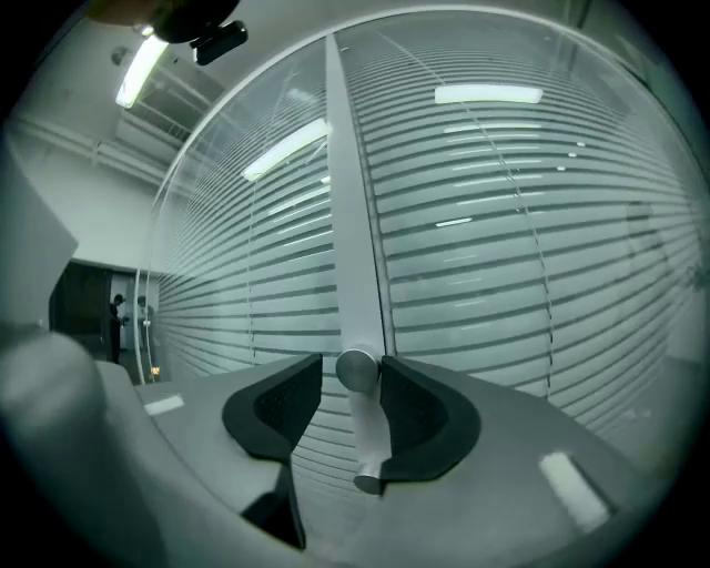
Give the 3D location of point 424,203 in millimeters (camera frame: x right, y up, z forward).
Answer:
(63, 69, 139)

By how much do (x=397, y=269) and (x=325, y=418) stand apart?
174 mm

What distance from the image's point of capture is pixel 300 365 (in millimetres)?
77

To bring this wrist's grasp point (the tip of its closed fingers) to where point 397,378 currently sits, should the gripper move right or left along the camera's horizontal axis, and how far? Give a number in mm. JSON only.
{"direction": "right", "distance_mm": 28}

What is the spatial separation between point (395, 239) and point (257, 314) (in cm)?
19.3

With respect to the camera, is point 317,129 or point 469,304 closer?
point 469,304

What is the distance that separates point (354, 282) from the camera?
12.4cm

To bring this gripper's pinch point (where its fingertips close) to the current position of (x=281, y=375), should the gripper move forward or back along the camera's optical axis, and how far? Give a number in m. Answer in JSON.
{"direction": "back", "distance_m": 0.041}

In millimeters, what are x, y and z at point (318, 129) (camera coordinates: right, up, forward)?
(-56, 232, 204)

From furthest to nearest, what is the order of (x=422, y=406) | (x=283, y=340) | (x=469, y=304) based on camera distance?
1. (x=283, y=340)
2. (x=469, y=304)
3. (x=422, y=406)

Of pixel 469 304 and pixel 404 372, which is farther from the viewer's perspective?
pixel 469 304

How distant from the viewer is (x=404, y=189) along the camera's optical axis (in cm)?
14.7

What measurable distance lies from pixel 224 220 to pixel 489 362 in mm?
437

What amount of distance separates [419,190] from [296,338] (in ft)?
0.65

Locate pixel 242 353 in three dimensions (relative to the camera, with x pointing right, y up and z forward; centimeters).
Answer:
(-16.8, -11.0, 20.9)

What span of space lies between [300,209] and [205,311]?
27.8 cm

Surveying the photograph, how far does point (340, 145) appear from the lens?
14.0 cm

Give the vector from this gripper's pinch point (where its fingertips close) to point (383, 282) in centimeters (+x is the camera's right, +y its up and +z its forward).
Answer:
(3.1, 5.1, 3.4)

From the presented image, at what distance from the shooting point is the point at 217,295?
24.6 cm

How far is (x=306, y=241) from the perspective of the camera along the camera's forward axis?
18.3 cm

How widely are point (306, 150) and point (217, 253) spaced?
240mm

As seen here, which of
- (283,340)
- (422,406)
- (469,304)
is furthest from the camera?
(283,340)

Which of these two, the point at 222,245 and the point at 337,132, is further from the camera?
the point at 222,245

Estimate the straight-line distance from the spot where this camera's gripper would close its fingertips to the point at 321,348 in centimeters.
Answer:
6.5

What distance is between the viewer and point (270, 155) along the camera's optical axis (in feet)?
0.79

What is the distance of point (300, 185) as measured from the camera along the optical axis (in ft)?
0.66

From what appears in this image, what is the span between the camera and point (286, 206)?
0.668 ft
